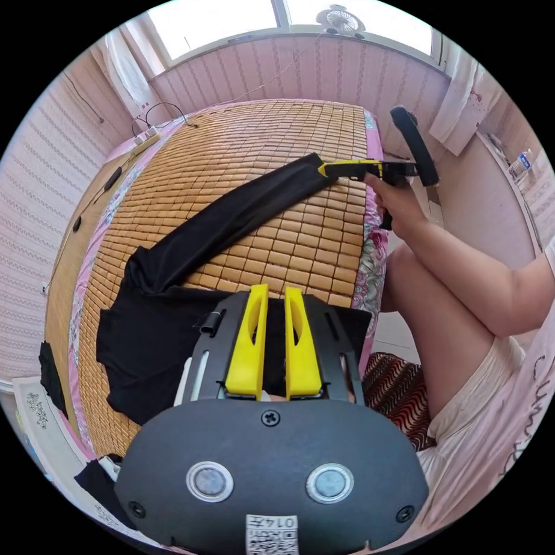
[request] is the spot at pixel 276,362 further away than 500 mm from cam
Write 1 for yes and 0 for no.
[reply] 0
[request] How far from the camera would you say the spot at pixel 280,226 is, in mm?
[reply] 338
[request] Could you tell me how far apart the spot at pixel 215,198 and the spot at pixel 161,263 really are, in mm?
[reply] 212
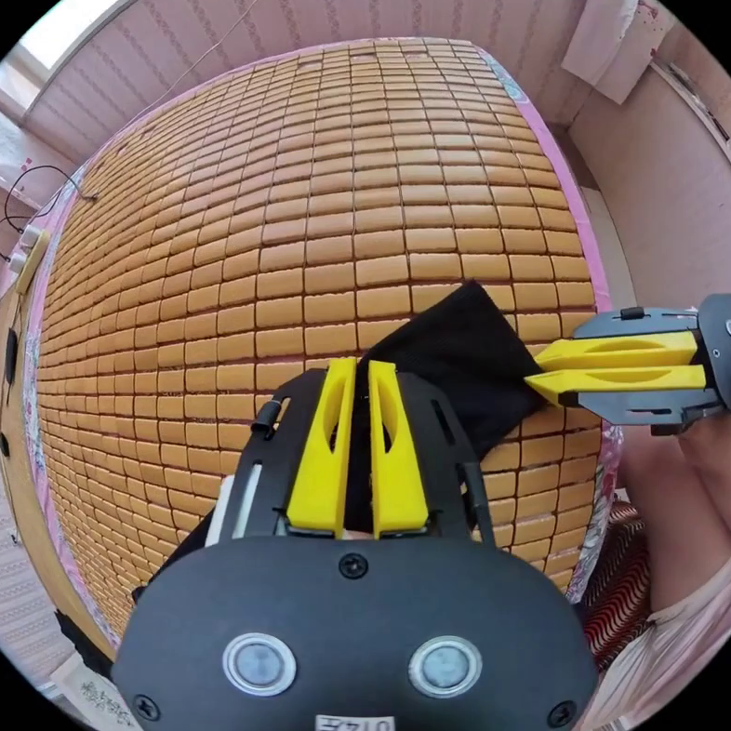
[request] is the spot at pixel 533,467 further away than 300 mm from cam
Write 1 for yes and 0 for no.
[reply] 0
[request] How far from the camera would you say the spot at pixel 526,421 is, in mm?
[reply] 156
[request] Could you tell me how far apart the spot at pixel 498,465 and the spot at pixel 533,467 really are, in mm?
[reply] 28
